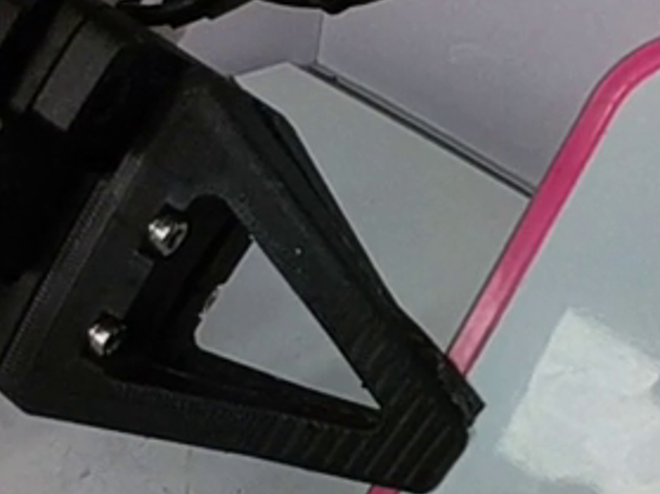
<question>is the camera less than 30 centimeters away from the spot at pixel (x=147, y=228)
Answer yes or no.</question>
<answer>Yes</answer>
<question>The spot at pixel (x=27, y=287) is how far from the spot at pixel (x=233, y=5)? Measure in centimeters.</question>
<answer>I'd say 6.6 centimeters.</answer>
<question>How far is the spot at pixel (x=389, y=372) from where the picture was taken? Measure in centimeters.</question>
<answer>Close to 13.9 centimeters.</answer>
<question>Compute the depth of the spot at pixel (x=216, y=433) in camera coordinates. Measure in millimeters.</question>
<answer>144 millimeters or so.</answer>
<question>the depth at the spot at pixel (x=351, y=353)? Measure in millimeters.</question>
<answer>Somewhere near 140 millimeters.</answer>
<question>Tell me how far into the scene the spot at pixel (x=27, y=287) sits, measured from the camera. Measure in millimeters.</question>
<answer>138 millimeters or so.</answer>
